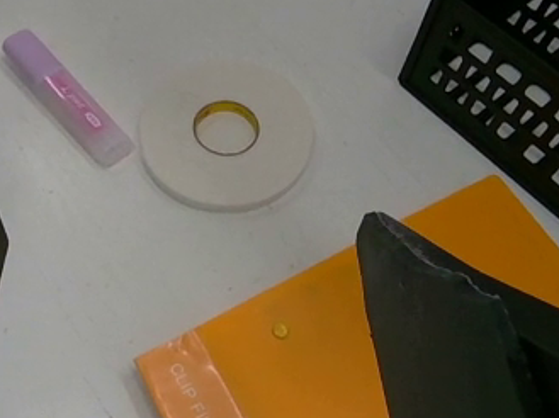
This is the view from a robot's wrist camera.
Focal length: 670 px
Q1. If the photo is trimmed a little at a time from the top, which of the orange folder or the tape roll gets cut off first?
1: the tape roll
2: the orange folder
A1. 1

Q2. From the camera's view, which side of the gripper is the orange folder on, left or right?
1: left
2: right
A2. 2

